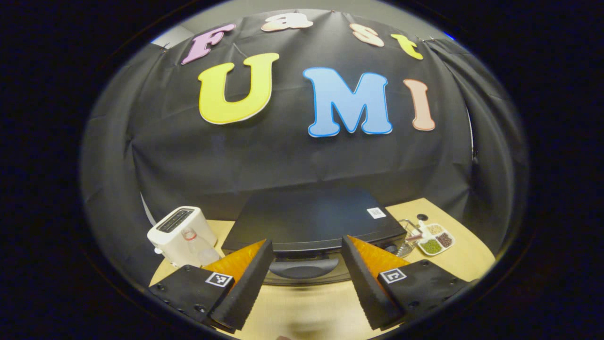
Nearer to camera: pixel (309,253), or pixel (386,189)? Answer: Pixel (309,253).
distance from camera to pixel (265,191)? Answer: Around 55.6 centimetres.
Guess how far pixel (265,120) is from the lens. Answer: Around 47.9 centimetres.
